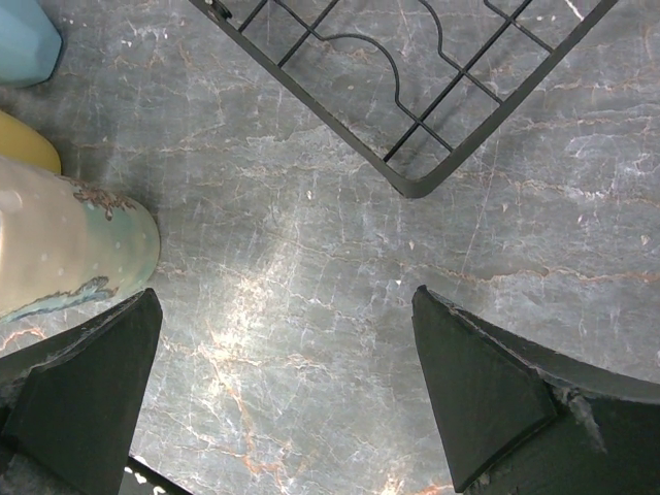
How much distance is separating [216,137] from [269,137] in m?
0.040

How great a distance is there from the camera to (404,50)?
285mm

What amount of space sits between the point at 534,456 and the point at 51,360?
9.0 cm

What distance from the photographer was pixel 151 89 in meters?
0.320

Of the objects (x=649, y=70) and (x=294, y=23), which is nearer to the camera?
(x=649, y=70)

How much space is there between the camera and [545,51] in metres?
0.269

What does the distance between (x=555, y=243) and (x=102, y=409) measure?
24.9 cm

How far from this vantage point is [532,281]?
267 millimetres

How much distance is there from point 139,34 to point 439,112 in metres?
0.229

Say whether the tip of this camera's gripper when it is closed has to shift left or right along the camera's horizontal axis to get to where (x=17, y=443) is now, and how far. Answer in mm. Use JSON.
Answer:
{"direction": "left", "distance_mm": 35}

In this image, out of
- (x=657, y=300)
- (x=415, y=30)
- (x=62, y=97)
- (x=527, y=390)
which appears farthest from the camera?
(x=62, y=97)

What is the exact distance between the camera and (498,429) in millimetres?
92

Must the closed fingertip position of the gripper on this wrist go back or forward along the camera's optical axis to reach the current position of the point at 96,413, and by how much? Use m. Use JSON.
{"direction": "back", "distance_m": 0.053}

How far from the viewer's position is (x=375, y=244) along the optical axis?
11.21 inches

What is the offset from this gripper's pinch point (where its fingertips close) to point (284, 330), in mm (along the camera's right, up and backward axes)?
(-16, -38, -146)

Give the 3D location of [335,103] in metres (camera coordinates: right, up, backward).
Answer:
(0.003, 0.094, -0.293)

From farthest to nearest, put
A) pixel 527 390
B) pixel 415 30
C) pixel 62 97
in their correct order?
1. pixel 62 97
2. pixel 415 30
3. pixel 527 390

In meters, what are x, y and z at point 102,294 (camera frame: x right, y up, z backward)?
(-0.145, -0.030, -0.272)

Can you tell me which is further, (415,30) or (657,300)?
(415,30)

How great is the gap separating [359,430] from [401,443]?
1.04 inches

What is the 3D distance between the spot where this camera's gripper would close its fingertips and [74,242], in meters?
0.144

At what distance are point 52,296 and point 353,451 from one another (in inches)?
7.91

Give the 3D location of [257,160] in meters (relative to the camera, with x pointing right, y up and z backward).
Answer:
(-0.050, 0.060, -0.302)

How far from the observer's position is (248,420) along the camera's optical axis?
0.976 feet

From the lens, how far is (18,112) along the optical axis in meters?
0.345

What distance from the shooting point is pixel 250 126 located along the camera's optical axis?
0.997 ft

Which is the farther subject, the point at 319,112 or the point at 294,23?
the point at 294,23
